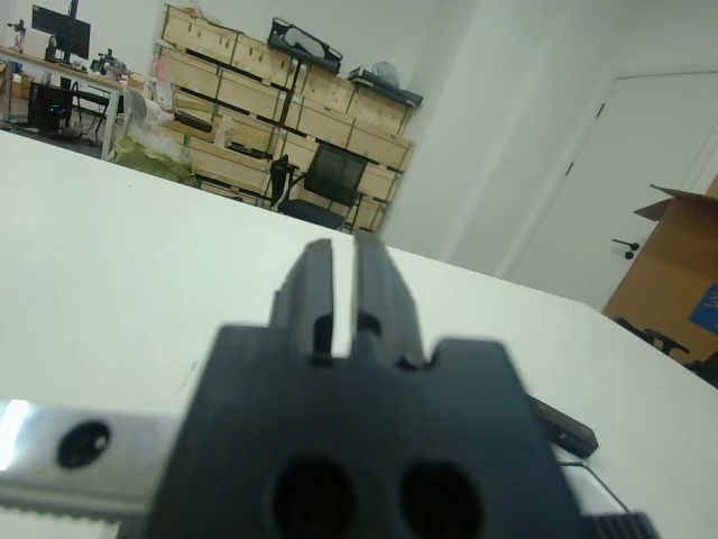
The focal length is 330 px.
**Question:** Given the surface at (196, 110) and the surface at (607, 129), return the one closer to the camera.
**Answer:** The surface at (607, 129).

**Question:** How far does the surface at (672, 165) lie from the point of view of this shot, in meters? Roughly is fine.
**Answer:** 1.8 metres.

**Question:** what depth is the surface at (567, 85) at
In meters, please. Roughly is fine.
**Answer:** 2.4 metres.

**Question:** What's the z-distance of the surface at (231, 33) from the camera, in meters? Roughly is fine.
**Answer:** 2.6 metres.

**Question:** In three-dimensional space, how far apart are the surface at (607, 129) and the surface at (196, 110), in meters? Roughly is fine.
**Answer:** 3.1 metres.

**Question:** how far away is the surface at (281, 90) from the camera in this shot
In meters, please. Roughly is fine.
**Answer:** 2.7 metres.

